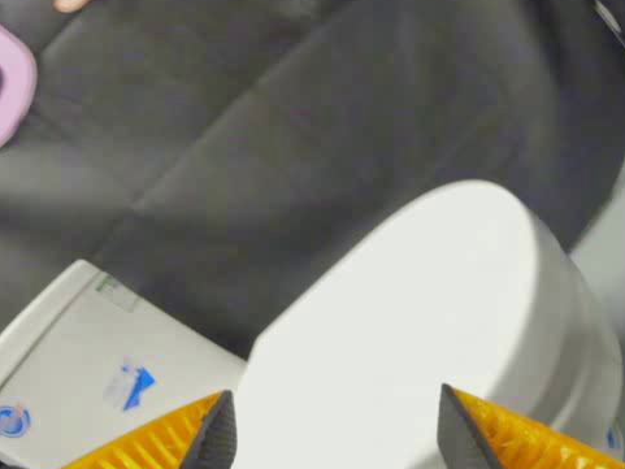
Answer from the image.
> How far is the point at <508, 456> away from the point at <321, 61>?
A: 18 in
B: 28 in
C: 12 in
B
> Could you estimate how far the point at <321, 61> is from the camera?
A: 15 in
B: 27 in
B
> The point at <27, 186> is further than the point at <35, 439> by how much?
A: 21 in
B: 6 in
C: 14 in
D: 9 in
C
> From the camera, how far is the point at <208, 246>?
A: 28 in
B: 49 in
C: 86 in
A
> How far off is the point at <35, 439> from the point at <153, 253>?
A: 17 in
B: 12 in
A
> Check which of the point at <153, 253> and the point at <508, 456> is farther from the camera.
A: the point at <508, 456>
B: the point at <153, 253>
B
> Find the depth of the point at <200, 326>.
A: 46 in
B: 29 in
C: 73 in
B
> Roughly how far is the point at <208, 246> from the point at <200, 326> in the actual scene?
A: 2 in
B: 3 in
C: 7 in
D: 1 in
C
